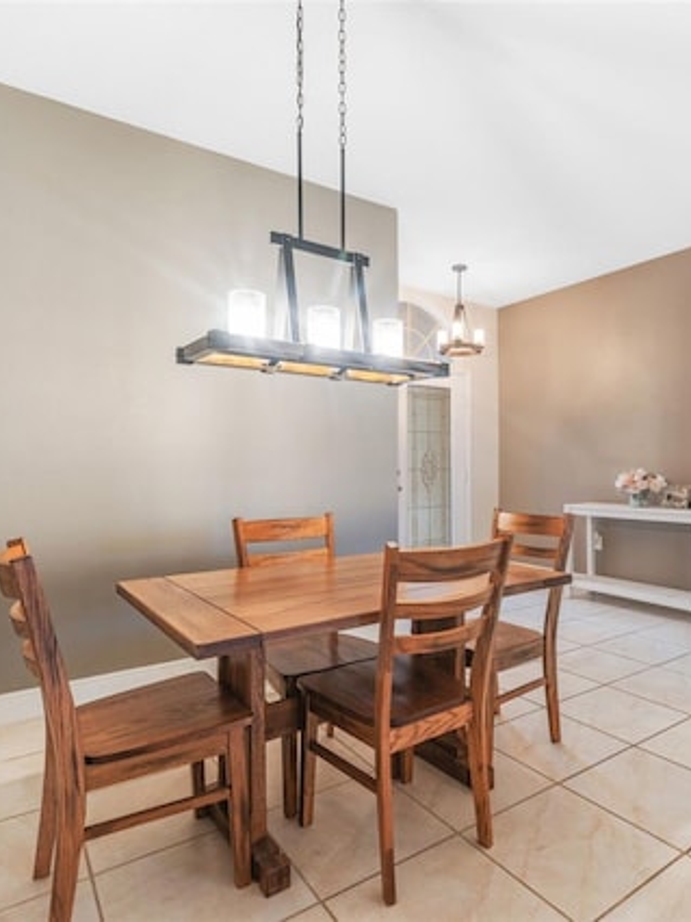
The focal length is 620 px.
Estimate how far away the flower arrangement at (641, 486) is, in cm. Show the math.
Endpoints: (614, 486), (668, 486)
Actual size ≈ 41.6 cm
Size in the image = 668 - 614 = 54 px
Depth = focal length * actual size / size in the image = 620 * 41.6 / 54 = 477.6 cm
